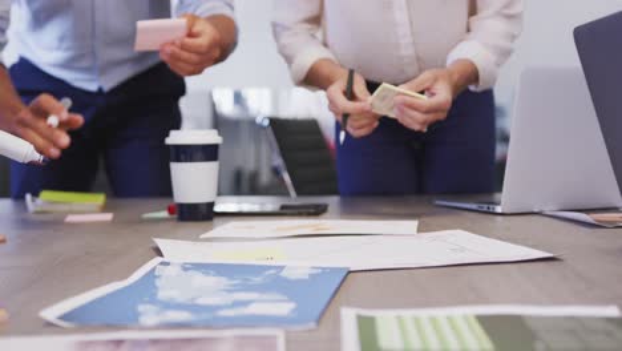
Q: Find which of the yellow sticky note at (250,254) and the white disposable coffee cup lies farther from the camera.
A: the white disposable coffee cup
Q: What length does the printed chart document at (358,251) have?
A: around 0.46 m
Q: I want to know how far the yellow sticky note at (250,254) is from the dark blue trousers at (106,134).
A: around 0.74 m
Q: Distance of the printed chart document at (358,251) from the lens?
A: around 1.19 m
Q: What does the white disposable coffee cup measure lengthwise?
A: around 0.13 m
